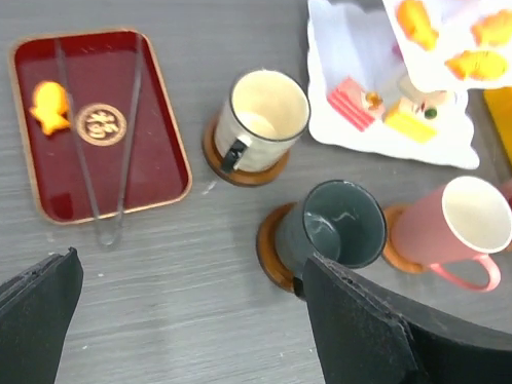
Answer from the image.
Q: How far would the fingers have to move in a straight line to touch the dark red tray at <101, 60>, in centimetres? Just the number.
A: 42.8
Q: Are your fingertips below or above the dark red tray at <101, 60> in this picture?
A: Below
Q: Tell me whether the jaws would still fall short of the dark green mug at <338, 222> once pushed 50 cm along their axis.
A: No
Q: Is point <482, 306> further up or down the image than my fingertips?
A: Down
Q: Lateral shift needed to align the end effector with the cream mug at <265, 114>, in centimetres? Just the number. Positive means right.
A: +8.1
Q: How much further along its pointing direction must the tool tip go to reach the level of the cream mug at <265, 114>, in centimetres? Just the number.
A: 31.0
